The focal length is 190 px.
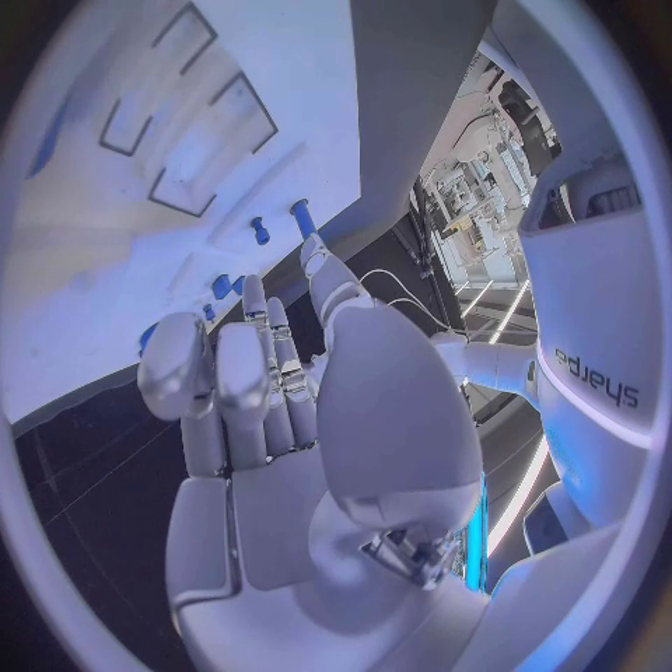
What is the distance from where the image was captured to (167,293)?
0.510 feet

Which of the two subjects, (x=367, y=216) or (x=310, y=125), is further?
(x=367, y=216)

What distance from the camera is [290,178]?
143 mm

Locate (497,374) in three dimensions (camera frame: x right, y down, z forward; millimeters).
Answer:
(383, 71, 323)

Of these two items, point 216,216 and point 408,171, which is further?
point 408,171

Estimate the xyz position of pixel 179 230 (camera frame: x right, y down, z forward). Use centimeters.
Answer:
(-11.3, -6.4, 10.9)

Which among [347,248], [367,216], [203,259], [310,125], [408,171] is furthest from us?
[347,248]

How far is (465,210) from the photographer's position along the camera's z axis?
2.36 metres

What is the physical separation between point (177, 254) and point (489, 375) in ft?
1.85

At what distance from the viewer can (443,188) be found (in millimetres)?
2370

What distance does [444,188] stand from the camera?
2362 millimetres

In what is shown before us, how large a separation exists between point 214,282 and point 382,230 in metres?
0.55

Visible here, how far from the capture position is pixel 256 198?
13.8cm

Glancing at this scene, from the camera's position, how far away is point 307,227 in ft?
0.58

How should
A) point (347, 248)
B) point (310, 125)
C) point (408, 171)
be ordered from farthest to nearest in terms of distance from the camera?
1. point (347, 248)
2. point (408, 171)
3. point (310, 125)

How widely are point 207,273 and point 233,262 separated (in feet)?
0.10

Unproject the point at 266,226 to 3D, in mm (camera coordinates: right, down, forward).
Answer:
(-66, -93, 183)

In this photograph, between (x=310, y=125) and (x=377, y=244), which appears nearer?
(x=310, y=125)

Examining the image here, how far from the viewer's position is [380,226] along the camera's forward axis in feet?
1.69

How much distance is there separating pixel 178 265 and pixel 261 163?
106 mm

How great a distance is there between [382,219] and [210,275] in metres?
0.45

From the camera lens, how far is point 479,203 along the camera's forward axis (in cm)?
218.9

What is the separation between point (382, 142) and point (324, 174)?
80mm
